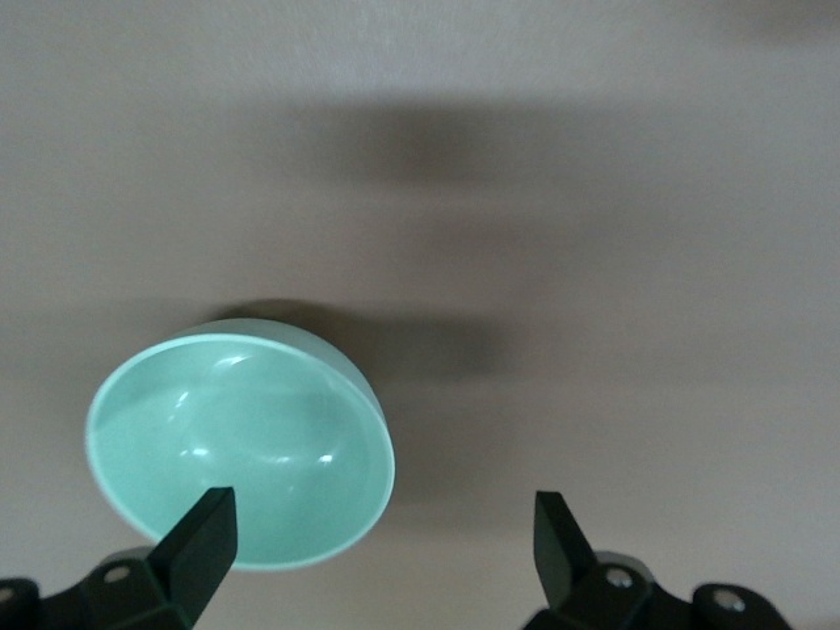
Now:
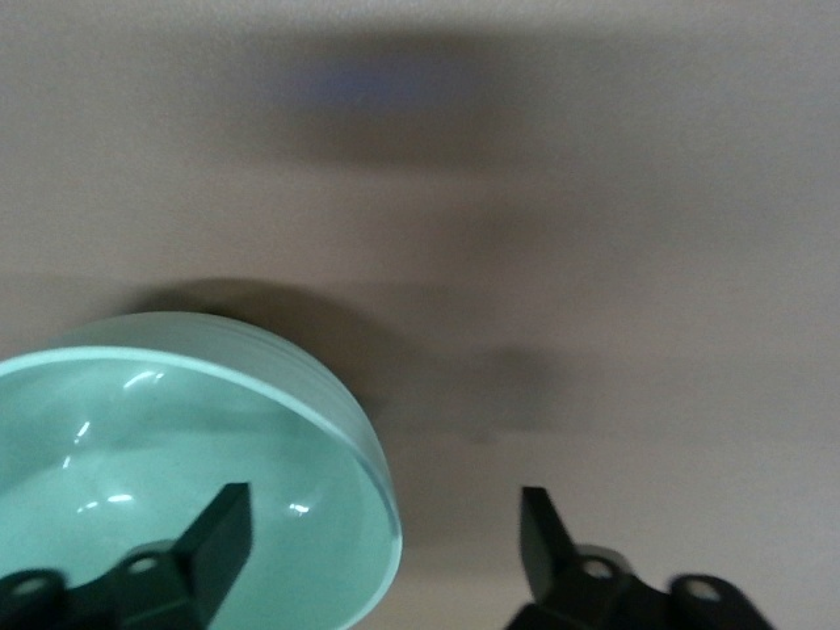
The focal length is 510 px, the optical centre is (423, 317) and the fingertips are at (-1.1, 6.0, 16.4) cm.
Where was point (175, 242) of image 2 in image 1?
[245, 273]
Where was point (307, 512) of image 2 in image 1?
[330, 465]
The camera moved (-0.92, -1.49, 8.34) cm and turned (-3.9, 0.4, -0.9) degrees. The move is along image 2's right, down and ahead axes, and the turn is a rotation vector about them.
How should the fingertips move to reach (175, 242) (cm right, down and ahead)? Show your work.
Same point in image 1: (245, 273)
Lens distortion: small
With the camera's turn undone = (245, 273) rotated by (3.9, -0.4, 0.9) degrees = (240, 235)
Parallax in x = 240 - 175 = 65 px
Pixels from centre = 240 - 423 = -183 px
Depth = (focal length * move right - pixels from centre * move ahead) / parallax = (510 * (-0.92) - (-183) * 8.34) / 65 = (-469.2 - (-1526.22)) / 65 = 1057.02 / 65 = 16.3 cm
Right of the camera = (x - centre x) * depth / focal length = (175 - 423) * 16.3 / 510 = -7.9 cm
Down from the camera = (y - centre y) * depth / focal length = (242 - 317) * 16.3 / 510 = -2.4 cm
Offset = (right, down, depth) - fingertips = (-7.9, -2.4, 16.3) - (-1.1, 6.0, 16.4) = (-6.8, -8.4, -0.1) cm
Is that point where the fingertips would close? no
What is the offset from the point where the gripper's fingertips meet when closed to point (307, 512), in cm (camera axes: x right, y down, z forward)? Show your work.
Same point in image 1: (330, 465)
Lens distortion: small
With the camera's turn undone = (330, 465) rotated by (3.9, -0.4, 0.9) degrees = (326, 427)
Parallax in y = 427 - 512 = -85 px
Pixels from centre = 427 - 317 = 110 px
Depth = (focal length * move down - pixels from centre * move ahead) / parallax = (510 * (-1.49) - 110 * 8.34) / (-85) = (-759.9 - 917.4) / (-85) = -1677.3 / (-85) = 19.7 cm
Right of the camera = (x - centre x) * depth / focal length = (307 - 423) * 19.7 / 510 = -4.5 cm
Down from the camera = (y - centre y) * depth / focal length = (512 - 317) * 19.7 / 510 = 7.5 cm
Offset = (right, down, depth) - fingertips = (-4.5, 7.5, 19.7) - (-1.1, 6.0, 16.4) = (-3.4, 1.5, 3.3) cm
Is that point where the fingertips would close? no
